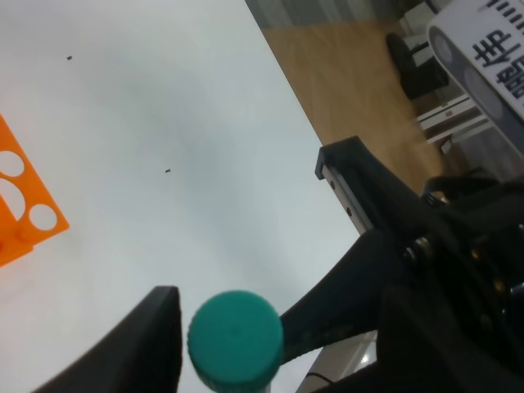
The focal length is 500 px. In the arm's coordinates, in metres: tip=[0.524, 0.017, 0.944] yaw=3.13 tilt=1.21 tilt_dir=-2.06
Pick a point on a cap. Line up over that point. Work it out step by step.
Cap: at (235, 336)
Where the gripper would land: left of the image
Gap right in the image ≈ -0.016 m (measured parallel to the ground, though from here the point appears right of the landing spot)
Gap up in the image ≈ -0.008 m
Image right, in the arm's axes = (cos(yaw), sin(yaw)) = (cos(3.13), sin(3.13)) = (-1.000, 0.012)
Image up, in the arm's axes = (-sin(yaw), cos(yaw)) = (-0.012, -1.000)
Move = gap right · image right + gap up · image up = -0.016 · (-1.000, 0.012) + (-0.008) · (-0.012, -1.000) = (0.016, 0.008) m
Goal = tip + move = (0.524, 0.017) + (0.016, 0.008) = (0.540, 0.025) m
Distance to move = √(0.016² + 0.008²) = 0.018 m
Lined up before the move (within 0.02 m)? 0.018 < 0.02, so yes
